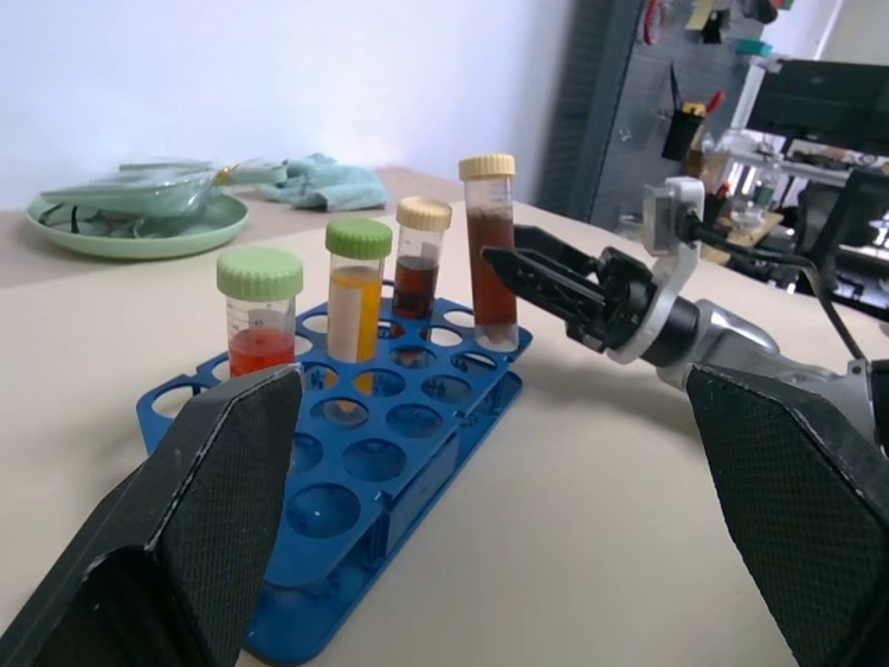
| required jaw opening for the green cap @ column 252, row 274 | 3.3 centimeters |
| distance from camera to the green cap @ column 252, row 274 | 22.0 centimeters |
